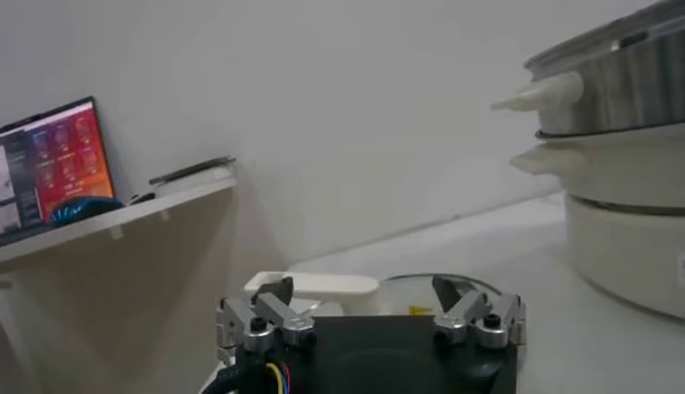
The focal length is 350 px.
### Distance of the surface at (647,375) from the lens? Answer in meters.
Estimated at 0.231 meters.

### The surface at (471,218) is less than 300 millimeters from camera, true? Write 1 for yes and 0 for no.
0

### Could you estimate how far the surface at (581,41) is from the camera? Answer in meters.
Estimated at 0.247 meters.

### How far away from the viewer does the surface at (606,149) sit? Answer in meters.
Maybe 0.253 meters.

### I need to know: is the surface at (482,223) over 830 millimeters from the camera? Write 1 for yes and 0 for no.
0

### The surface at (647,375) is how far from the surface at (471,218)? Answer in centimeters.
Straight line: 43.7 centimeters.

